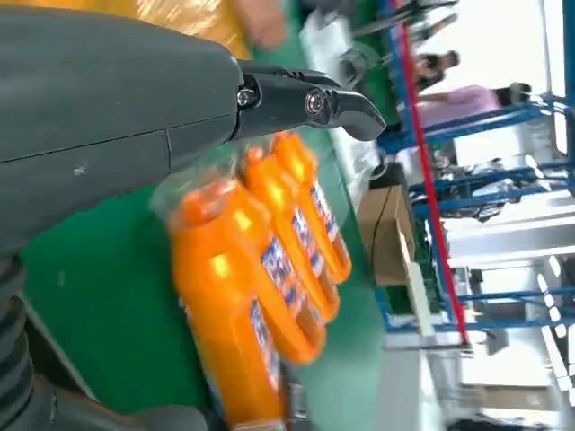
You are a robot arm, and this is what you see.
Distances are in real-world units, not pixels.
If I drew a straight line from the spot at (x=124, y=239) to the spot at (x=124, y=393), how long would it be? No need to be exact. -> ~5 inches
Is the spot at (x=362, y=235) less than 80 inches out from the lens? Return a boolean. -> true
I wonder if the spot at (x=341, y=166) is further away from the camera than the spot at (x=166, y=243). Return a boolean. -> true
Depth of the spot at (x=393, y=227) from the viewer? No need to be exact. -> ~39 inches
